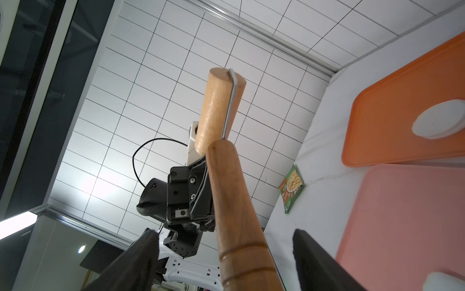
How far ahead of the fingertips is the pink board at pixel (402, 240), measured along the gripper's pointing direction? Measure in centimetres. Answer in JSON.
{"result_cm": 11.4}
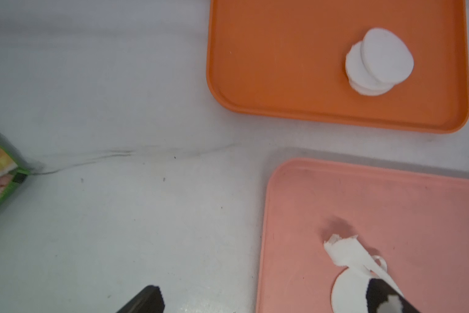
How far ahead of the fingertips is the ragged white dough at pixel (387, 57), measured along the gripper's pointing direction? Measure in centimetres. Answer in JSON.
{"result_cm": 19.4}
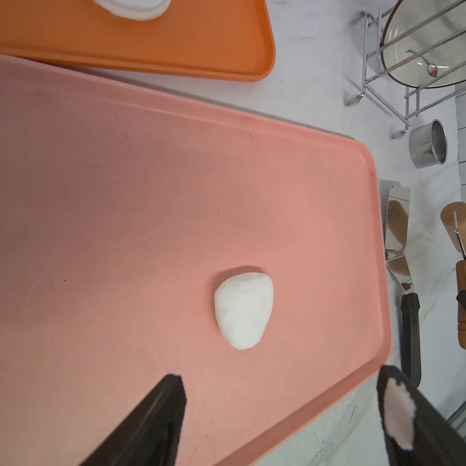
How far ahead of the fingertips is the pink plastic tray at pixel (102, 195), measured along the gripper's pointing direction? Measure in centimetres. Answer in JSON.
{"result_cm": 10.1}
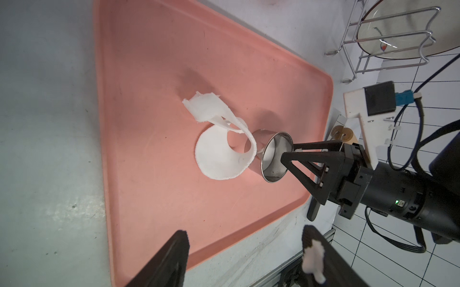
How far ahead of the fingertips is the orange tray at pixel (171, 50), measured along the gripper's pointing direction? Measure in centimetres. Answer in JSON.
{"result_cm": 10.3}
